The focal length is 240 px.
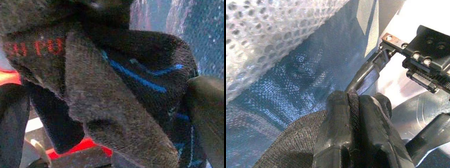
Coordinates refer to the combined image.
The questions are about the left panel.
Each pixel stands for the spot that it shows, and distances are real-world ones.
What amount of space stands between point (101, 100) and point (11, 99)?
0.100 feet

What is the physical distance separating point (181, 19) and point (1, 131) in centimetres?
22.2

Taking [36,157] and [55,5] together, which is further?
[36,157]

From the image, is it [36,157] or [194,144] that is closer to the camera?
[194,144]

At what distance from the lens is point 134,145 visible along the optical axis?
0.239 feet

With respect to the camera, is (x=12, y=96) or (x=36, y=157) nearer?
(x=12, y=96)

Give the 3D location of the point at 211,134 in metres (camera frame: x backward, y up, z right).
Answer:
(-0.083, -0.017, 0.034)

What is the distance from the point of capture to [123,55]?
92mm

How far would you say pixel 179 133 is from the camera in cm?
9.8

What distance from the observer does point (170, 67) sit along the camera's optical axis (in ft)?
0.306

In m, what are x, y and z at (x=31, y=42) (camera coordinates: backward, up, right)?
(-0.077, 0.014, -0.026)

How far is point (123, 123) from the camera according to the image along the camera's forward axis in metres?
0.071

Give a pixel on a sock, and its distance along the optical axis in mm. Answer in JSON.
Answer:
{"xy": [96, 77], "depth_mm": 68}

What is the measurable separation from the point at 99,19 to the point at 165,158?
0.051m

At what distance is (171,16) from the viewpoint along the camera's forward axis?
269mm

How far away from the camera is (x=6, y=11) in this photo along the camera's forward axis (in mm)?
70

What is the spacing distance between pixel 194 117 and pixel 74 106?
0.158 ft

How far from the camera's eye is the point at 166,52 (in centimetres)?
9.4
